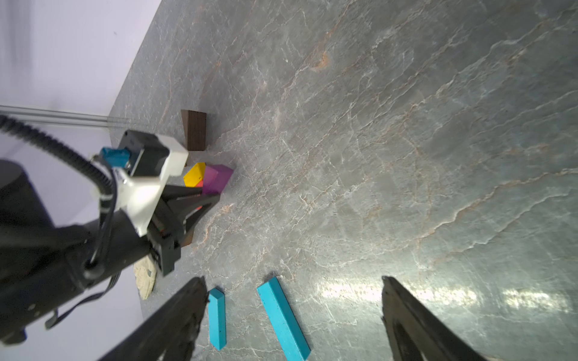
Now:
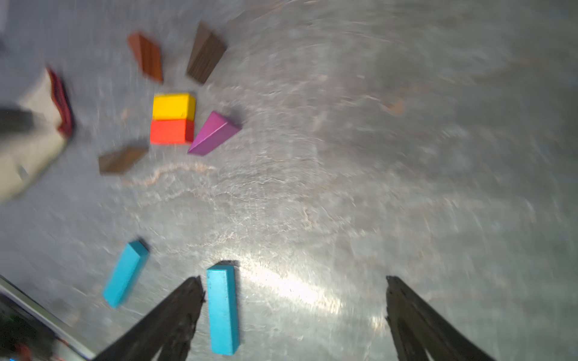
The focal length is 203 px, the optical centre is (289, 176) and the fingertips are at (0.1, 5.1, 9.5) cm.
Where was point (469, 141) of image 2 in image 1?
[399, 34]
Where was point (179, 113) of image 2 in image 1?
[198, 178]
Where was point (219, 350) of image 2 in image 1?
[292, 358]
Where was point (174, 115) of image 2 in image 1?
[197, 181]
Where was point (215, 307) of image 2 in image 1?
[274, 318]
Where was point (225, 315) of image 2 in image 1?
[284, 323]
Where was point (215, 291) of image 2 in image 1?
[268, 304]
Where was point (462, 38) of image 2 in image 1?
out of view
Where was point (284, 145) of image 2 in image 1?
[265, 154]
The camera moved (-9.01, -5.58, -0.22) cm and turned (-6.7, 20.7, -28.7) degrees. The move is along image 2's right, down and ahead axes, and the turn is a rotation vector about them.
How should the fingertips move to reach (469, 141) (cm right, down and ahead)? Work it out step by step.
Match in image 1: (399, 34)
Lens distortion: small
Corrected for the turn = (399, 34) rotated by (6.7, -20.7, 28.7) degrees = (375, 73)
Parallax in x = 375 - 469 = -94 px
Pixels from centre = 375 - 289 = 86 px
Depth = (focal length · move right - pixels from centre · move ahead) / parallax = (203 · (-9.01) - 86 · (-0.22)) / (-94) = (-1829.03 - (-18.92)) / (-94) = -1810.11 / (-94) = 19.3 cm
Right of the camera ≈ 17.2 cm
Down from the camera ≈ -3.1 cm
Offset = (right, down, depth) - fingertips = (17.2, -3.1, 19.3) - (0.1, 5.1, 9.5) = (17.1, -8.2, 9.8) cm
Between the fingers? no
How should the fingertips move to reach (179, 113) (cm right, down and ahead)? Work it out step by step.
Match in image 1: (198, 178)
Lens distortion: small
Corrected for the turn = (198, 178) rotated by (6.7, -20.7, 28.7) degrees = (109, 73)
Parallax in x = 109 - 179 = -70 px
Pixels from centre = 109 - 289 = -180 px
Depth = (focal length · move right - pixels from centre · move ahead) / parallax = (203 · (-9.01) - (-180) · (-0.22)) / (-70) = (-1829.03 - 39.6) / (-70) = -1868.63 / (-70) = 26.7 cm
Right of the camera ≈ -14.5 cm
Down from the camera ≈ -7.7 cm
Offset = (right, down, depth) - fingertips = (-14.5, -7.7, 26.7) - (0.1, 5.1, 9.5) = (-14.6, -12.8, 17.2) cm
Between the fingers? no
